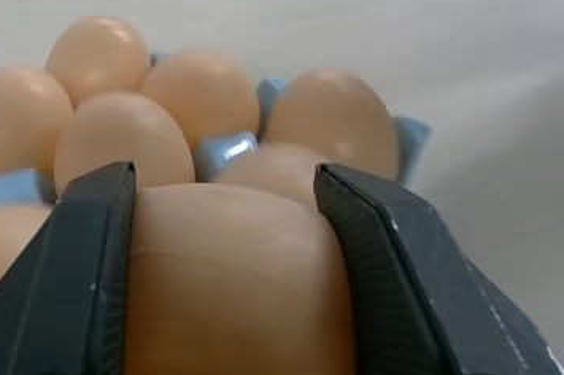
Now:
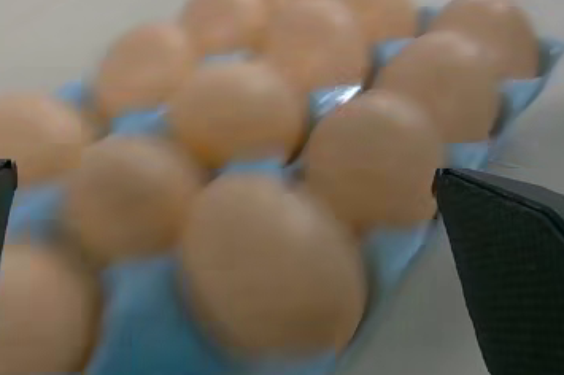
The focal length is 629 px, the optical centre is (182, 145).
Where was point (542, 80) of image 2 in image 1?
[398, 174]
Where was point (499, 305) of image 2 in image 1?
on the gripper
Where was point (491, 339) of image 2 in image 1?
on the gripper
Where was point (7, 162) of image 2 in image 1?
on the gripper
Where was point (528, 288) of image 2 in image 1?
on the gripper
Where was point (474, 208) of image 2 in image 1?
on the gripper
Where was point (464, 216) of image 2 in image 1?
on the gripper
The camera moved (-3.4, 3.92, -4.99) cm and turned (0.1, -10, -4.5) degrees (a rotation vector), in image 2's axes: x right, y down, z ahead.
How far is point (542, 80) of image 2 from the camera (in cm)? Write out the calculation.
Match in image 1: (398, 174)
Lens distortion: small
Without the rotation = (398, 174) rotated by (-0.1, 10, 4.5) degrees = (527, 200)
Disparity in y = 200 − 80 = 120 px
Pixels from centre = 200 − 145 = 55 px
Depth = (focal length × move down − pixels from centre × move ahead) ÷ disparity = (629 × 3.92 − 55 × (-4.99)) ÷ 120 = (2465.68 − (-274.45)) ÷ 120 = 2740.13 ÷ 120 = 22.8 cm
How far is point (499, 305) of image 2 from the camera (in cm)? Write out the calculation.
Match in image 1: it moves with the camera, so can't triangulate
Depth by eye ≈ 8.2 cm
